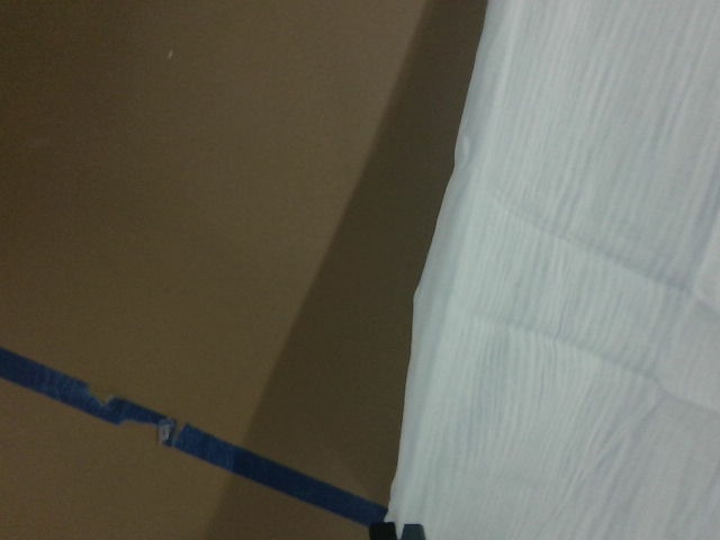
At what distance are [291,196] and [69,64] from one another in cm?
9.2

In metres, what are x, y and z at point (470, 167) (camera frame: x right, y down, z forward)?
(0.045, -0.044, 0.216)

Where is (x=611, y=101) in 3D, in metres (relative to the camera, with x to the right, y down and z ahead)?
(0.110, -0.075, 0.229)

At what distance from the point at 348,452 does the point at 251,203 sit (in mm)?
105

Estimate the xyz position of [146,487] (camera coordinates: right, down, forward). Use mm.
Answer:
(-79, 79, 193)

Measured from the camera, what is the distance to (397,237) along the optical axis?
211 mm

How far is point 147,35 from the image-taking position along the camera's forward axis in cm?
19.3

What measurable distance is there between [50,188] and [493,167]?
170 mm

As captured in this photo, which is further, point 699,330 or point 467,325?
point 699,330

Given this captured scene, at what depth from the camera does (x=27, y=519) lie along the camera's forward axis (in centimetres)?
18.6

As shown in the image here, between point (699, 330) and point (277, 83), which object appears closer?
point (277, 83)

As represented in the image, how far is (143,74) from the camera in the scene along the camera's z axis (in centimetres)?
19.3

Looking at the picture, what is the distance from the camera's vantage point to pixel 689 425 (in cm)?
23.4

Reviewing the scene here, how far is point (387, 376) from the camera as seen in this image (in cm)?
21.1

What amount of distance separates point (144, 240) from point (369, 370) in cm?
9.9

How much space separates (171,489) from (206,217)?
0.336ft

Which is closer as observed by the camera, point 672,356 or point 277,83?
point 277,83

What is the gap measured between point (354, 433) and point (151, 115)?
0.14 m

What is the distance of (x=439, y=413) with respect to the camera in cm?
20.9

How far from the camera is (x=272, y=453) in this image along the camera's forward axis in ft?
0.66

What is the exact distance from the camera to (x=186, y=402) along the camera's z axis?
0.644 ft
